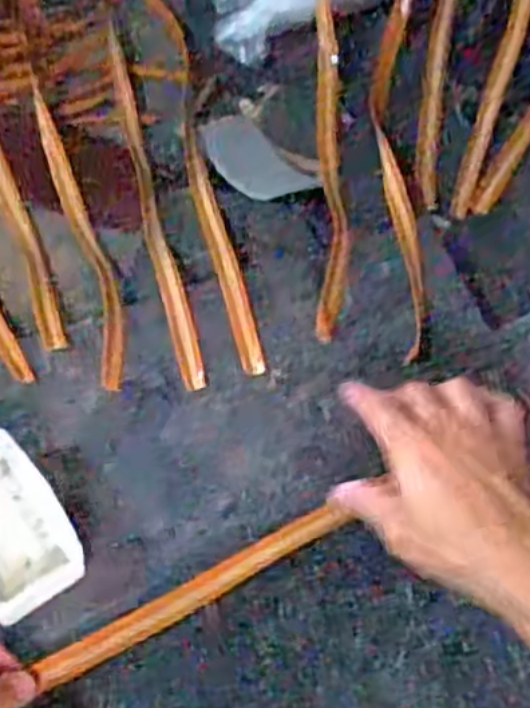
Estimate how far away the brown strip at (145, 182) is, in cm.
70.8
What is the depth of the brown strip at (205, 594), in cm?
54.3
